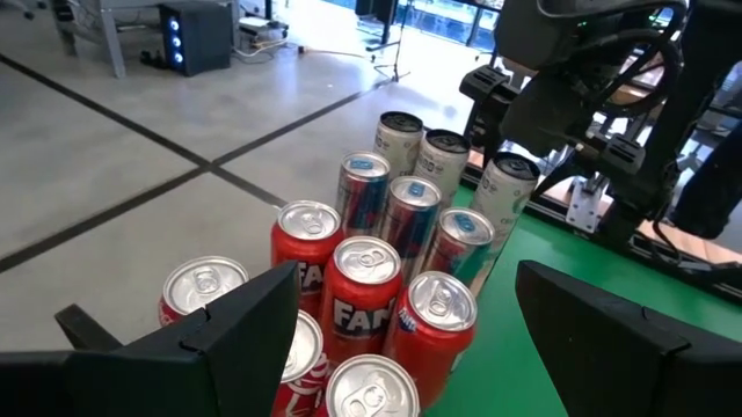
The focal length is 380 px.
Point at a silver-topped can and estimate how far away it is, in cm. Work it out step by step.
Position in the image: (400, 132)
Endpoints: (375, 139), (418, 152)
Size in the image = √((418 - 375)² + (152 - 139)²) = 45 px
Real size ≈ 5.2 cm
Distance = focal length · real size / size in the image = 380 · 5.2 / 45 = 43.9 cm
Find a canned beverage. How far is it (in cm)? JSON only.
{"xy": [210, 276], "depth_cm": 25.7}
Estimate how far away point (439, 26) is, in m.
4.404
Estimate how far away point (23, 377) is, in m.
0.036
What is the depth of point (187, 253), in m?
1.447
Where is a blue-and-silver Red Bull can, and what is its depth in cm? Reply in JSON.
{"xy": [364, 167], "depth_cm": 39.7}
